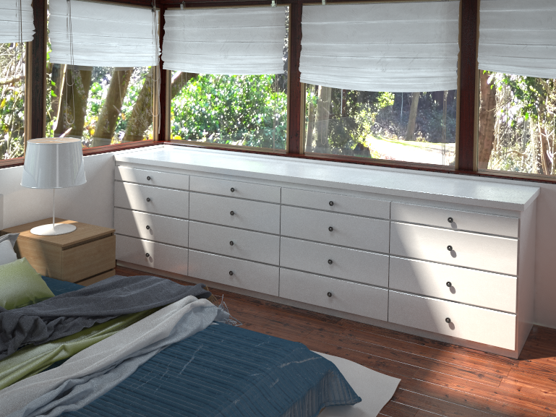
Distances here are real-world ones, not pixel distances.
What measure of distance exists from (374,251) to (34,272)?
1975mm

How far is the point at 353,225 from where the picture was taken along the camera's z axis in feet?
13.4

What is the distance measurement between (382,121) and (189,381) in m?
2.48

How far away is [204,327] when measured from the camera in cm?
333

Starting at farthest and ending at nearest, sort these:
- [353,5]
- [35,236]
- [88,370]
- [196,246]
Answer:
[196,246] → [353,5] → [35,236] → [88,370]

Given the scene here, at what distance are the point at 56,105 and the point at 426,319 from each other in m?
2.97

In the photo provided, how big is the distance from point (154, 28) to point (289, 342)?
3269mm

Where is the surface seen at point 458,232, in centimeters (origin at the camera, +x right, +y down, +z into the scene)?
(105, 13, 373)

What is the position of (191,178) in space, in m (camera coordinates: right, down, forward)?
(-0.63, -0.22, 4.69)

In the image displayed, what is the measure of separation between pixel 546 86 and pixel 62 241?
320 cm

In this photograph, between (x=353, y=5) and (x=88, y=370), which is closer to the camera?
(x=88, y=370)

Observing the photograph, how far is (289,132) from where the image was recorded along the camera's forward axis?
16.4ft

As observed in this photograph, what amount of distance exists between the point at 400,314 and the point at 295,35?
221 centimetres

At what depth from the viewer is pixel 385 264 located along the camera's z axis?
4.01m

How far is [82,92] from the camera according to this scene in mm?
4848

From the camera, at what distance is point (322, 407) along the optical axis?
10.2 ft

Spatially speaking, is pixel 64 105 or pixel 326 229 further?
pixel 64 105

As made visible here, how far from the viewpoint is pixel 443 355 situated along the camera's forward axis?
3.78 m

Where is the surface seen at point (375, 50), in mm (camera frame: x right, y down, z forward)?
(707, -1129, 4429)

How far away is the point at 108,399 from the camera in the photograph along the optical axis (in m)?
2.70

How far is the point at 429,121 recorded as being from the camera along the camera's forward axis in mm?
4409

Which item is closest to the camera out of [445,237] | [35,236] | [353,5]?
[445,237]

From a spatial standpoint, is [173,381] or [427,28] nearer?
[173,381]
